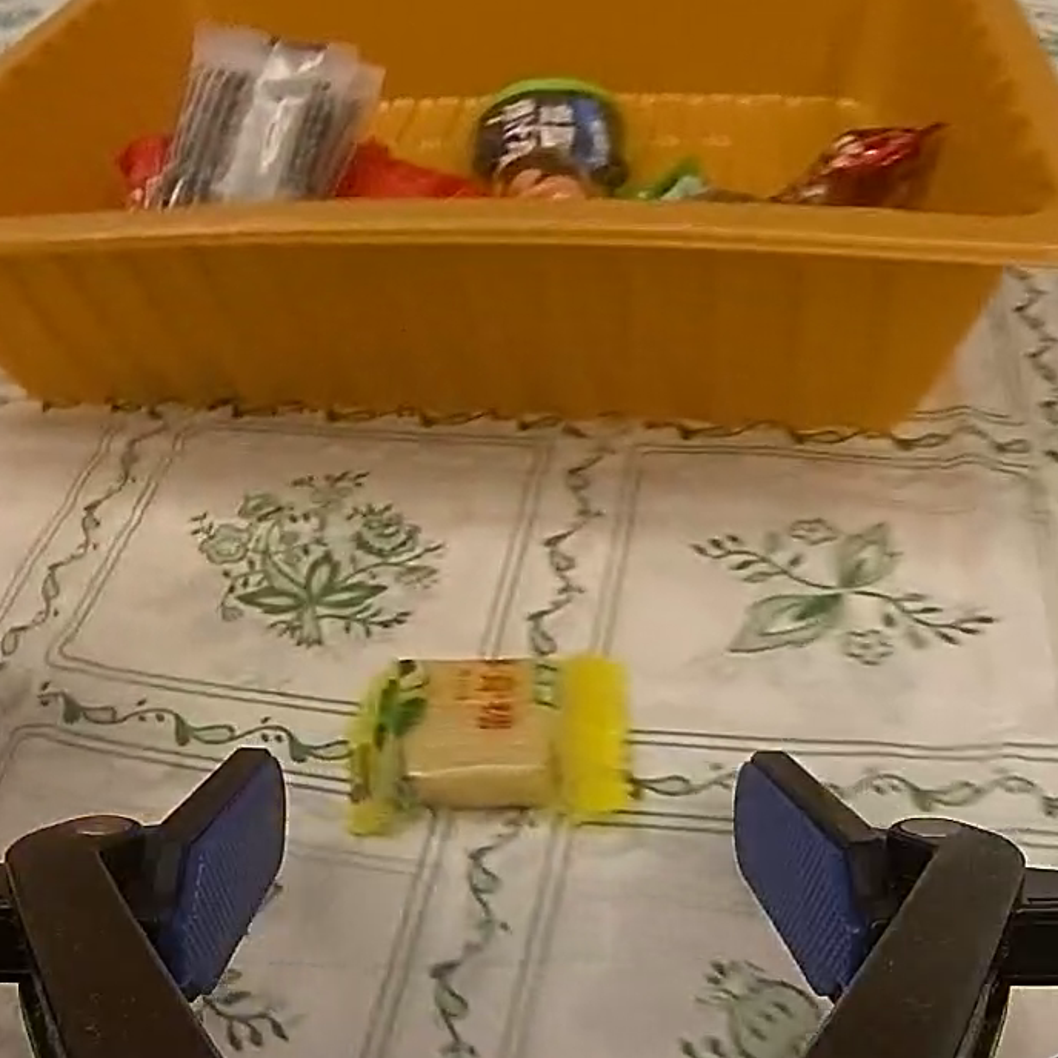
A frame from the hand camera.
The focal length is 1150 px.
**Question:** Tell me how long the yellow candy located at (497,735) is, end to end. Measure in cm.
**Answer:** 4.6

